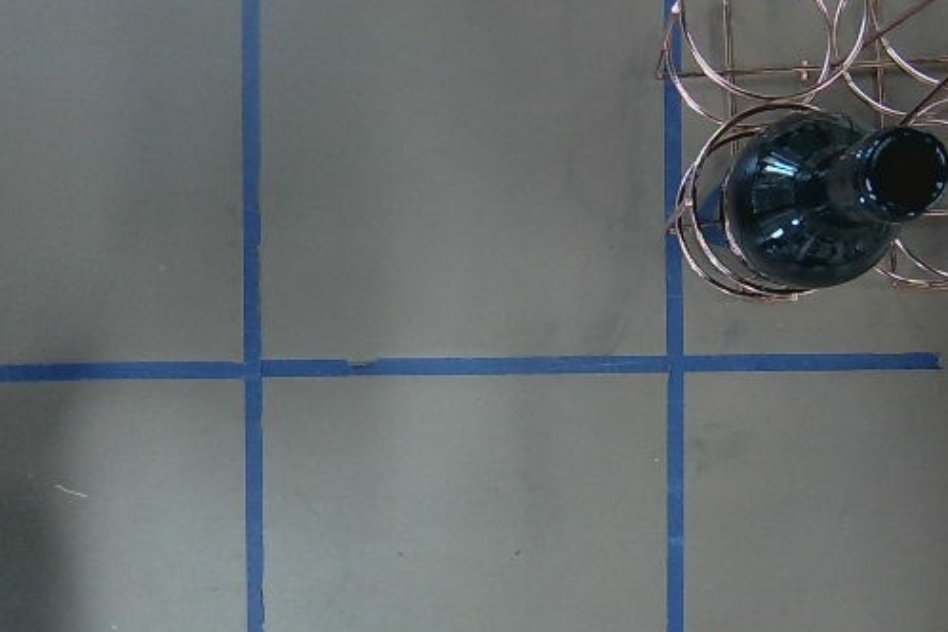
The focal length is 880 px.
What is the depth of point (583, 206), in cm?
51.1
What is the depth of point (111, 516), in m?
0.510
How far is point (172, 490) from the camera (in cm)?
51.0
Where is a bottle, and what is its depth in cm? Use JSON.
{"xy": [836, 170], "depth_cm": 28.7}
